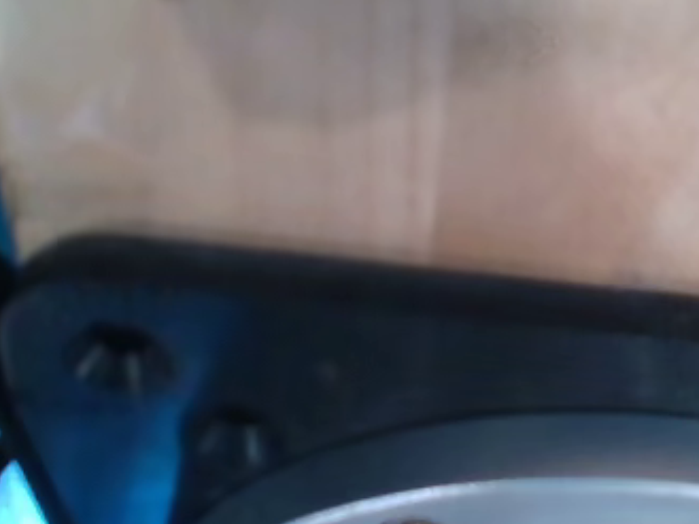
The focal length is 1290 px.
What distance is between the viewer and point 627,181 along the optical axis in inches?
4.67

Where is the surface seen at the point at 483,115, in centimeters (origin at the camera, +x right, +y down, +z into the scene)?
(1.2, -1.3, 11.5)

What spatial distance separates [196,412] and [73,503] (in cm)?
2.6

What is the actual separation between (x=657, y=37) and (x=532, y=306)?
34 mm

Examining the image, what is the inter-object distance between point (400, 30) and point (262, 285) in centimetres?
3.3

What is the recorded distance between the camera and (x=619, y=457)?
0.131 metres

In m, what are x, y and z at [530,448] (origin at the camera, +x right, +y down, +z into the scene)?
(0.019, 0.019, 0.132)

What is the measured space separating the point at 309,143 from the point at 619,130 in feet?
0.093

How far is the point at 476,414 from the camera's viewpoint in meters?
0.137

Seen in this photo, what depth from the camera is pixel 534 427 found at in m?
0.134

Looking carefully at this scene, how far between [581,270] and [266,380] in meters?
0.036

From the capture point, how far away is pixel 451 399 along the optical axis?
137mm

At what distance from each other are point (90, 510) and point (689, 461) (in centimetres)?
7.3

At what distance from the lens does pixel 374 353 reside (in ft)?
0.437

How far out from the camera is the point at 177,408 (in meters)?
0.143

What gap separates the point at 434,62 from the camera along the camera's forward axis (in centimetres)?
11.1

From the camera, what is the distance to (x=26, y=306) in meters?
0.134

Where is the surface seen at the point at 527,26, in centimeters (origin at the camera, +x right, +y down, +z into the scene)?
(1.5, -2.0, 10.7)
